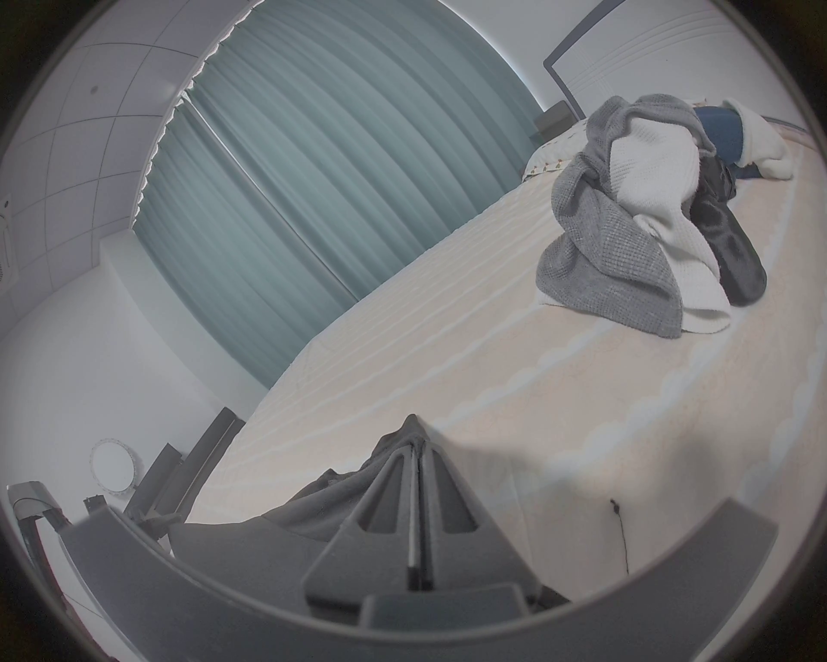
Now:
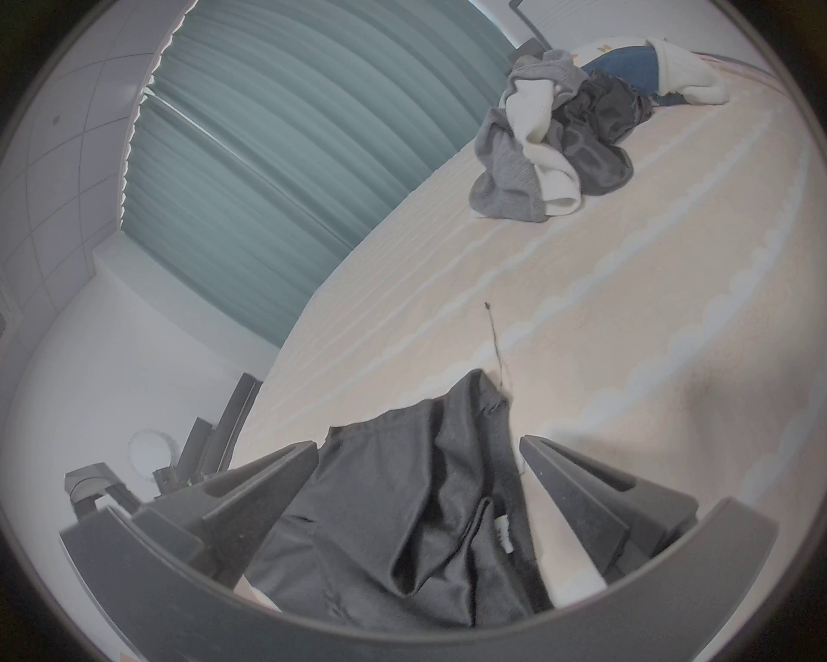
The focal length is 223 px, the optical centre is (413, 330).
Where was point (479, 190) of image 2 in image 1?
[554, 265]
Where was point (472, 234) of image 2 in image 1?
[545, 331]
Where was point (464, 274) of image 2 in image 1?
[550, 413]
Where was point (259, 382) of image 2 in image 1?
[240, 420]
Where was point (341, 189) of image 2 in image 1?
[355, 237]
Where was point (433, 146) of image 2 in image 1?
[453, 205]
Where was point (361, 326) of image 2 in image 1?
[358, 433]
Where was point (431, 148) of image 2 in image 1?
[451, 207]
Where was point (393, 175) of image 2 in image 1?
[410, 229]
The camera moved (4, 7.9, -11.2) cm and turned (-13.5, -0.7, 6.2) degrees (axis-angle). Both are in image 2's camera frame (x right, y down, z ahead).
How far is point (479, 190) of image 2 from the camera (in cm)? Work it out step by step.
In image 1: (554, 265)
Lens distortion: too large to triangulate
Depth by eye ~ 28.9 cm
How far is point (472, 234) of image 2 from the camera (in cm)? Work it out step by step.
In image 1: (545, 331)
Lens distortion: too large to triangulate
Depth by eye ~ 29.5 cm
